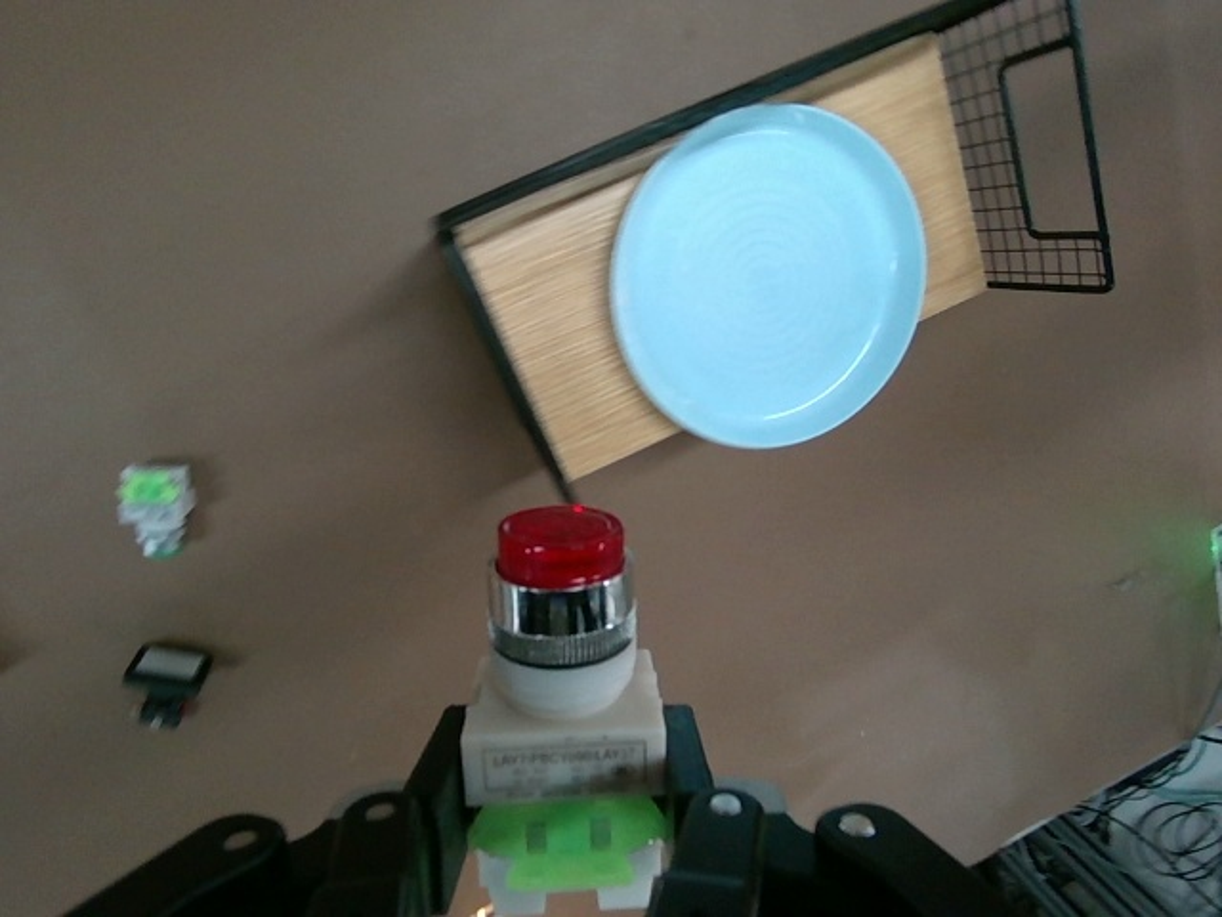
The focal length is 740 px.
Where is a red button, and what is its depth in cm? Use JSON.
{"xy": [548, 545], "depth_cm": 12.8}
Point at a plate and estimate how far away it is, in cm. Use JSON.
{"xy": [770, 253], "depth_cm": 41.4}
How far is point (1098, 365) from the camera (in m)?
0.69
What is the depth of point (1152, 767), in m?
0.88
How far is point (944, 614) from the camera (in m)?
0.73
